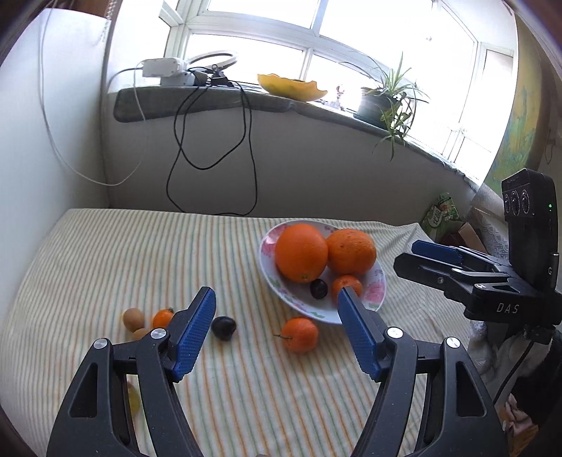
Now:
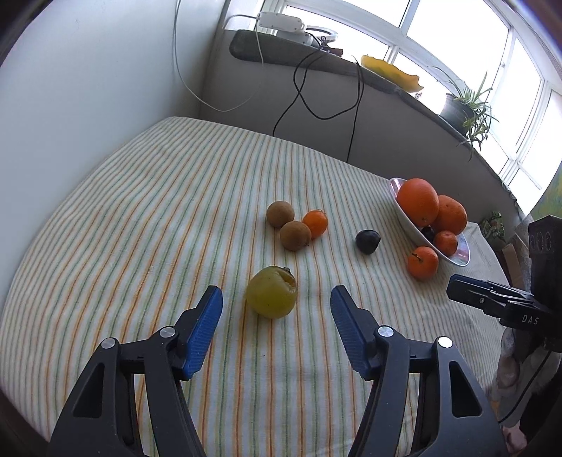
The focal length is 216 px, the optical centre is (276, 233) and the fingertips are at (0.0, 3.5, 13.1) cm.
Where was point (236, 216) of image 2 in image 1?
[104, 327]
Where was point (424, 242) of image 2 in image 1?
[299, 310]
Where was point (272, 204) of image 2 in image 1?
[125, 312]
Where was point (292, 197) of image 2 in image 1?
[153, 291]
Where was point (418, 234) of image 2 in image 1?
[288, 304]
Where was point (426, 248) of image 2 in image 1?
[298, 321]
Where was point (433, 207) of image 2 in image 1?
[315, 260]
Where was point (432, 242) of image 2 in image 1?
[320, 301]
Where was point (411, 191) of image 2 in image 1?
[287, 247]
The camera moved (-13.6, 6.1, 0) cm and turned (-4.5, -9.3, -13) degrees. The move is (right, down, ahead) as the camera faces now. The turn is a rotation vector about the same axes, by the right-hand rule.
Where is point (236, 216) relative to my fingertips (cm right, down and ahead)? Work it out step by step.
Same point in image 1: (104, 327)
Lens distortion: too large to triangulate
Depth ≈ 19.3 cm
Right of the camera = (x − centre x) × depth ÷ focal length = (236 − 276) × 19.3 ÷ 216 = -3.6 cm
Down from the camera = (y − centre y) × depth ÷ focal length = (216 − 233) × 19.3 ÷ 216 = -1.5 cm
From the fingertips = (right, down, depth) − fingertips = (-3.6, -1.5, 19.3) − (0.0, 3.5, 13.1) = (-3.6, -5.0, 6.2) cm
Is that point where the fingertips would close? no
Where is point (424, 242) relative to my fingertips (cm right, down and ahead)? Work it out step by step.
Same point in image 1: (299, 310)
Lens distortion: too large to triangulate
Depth ≈ 21.2 cm
Right of the camera ≈ 17.6 cm
Down from the camera ≈ 1.0 cm
From the fingertips = (right, down, depth) − fingertips = (17.6, 1.0, 21.2) − (0.0, 3.5, 13.1) = (17.6, -2.5, 8.1) cm
Is that point where the fingertips would close? no
